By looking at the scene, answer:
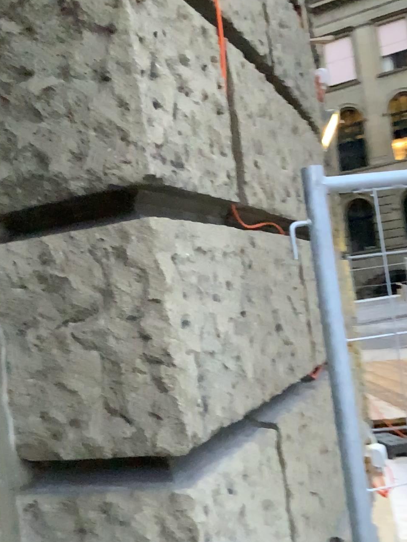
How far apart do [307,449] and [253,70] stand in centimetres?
116

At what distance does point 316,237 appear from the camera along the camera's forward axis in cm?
132

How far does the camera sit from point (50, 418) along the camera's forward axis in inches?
51.5

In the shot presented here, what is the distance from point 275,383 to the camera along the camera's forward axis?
1.84 metres

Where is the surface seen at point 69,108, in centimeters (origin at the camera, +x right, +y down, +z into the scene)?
(-26, -31, 129)

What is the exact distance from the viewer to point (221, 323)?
4.86ft

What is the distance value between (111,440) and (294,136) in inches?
64.8

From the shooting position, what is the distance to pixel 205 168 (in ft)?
5.08

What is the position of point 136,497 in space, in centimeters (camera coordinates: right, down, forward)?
(-12, 42, 124)

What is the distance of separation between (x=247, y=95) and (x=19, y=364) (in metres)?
1.05

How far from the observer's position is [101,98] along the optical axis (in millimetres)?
1267

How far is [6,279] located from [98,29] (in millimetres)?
517

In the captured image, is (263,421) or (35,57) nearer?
(35,57)

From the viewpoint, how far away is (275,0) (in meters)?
2.57

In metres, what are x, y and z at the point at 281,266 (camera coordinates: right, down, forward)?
(0.24, -0.01, 2.03)

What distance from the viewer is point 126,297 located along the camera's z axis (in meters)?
1.24

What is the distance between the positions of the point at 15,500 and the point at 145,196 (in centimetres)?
68

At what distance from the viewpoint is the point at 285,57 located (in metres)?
2.55

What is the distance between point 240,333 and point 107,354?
1.39 feet
